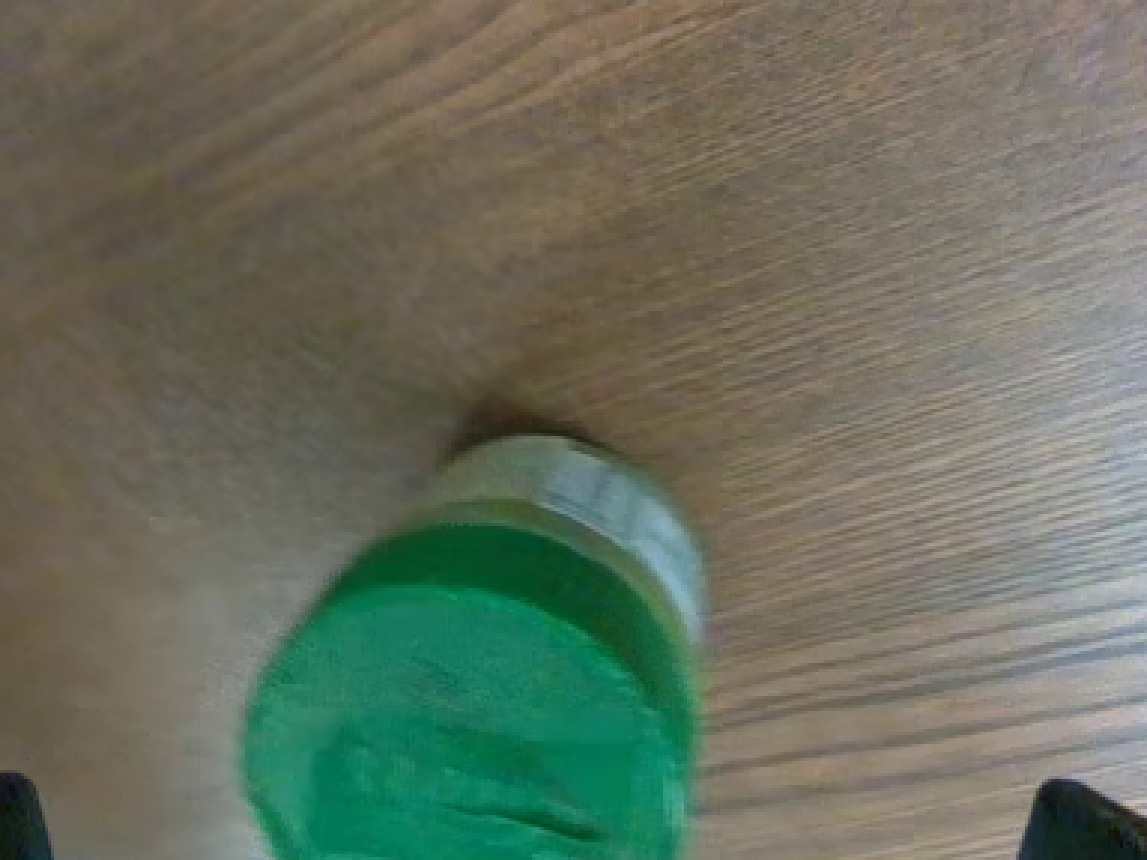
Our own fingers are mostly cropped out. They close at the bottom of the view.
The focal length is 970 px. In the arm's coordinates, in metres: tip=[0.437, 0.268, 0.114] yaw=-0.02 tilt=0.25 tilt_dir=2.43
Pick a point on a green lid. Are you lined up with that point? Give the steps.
Green lid: at (467, 718)
Going straight down, the gripper lands at: (573, 675)
Error right in the picture ≈ -0.014 m
Error up in the picture ≈ -0.007 m
Picture right, in the arm's axes = (cos(yaw), sin(yaw)) = (cos(-0.02), sin(-0.02)) = (1.000, -0.020)
Picture up, in the arm's axes = (-sin(yaw), cos(yaw)) = (0.020, 1.000)
Move = error right × picture right + error up × picture up = -0.014 × (1.000, -0.020) + (-0.007) × (0.020, 1.000) = (-0.014, -0.007) m
Target = tip + move = (0.437, 0.268) + (-0.014, -0.007) = (0.423, 0.261) m
Length of the move = √((-0.014)² + (-0.007)²) = 0.016 m
Lined up (within 0.02 m)? 0.016 < 0.02, so yes
